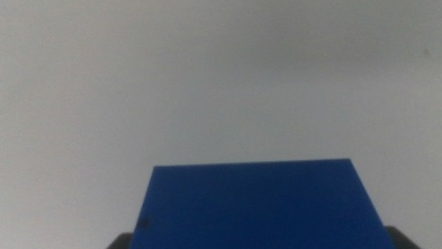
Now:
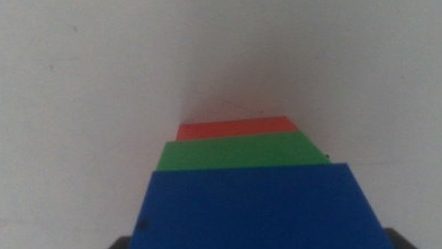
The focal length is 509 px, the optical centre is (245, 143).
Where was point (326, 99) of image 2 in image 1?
out of view
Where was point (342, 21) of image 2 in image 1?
out of view
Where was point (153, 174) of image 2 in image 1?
moved
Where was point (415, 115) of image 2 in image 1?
out of view
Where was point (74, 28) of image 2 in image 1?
out of view
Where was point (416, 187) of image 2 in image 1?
out of view
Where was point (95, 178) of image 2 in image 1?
out of view
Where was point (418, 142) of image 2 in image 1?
out of view
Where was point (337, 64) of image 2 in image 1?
out of view
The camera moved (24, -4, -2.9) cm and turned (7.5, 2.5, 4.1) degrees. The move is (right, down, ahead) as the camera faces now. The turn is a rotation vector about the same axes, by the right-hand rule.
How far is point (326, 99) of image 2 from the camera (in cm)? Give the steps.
Same point in image 1: out of view, so can't triangulate
Depth by eye ≈ 23.3 cm
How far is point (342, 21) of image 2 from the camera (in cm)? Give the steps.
Same point in image 1: out of view, so can't triangulate
Depth by eye ≈ 22.8 cm
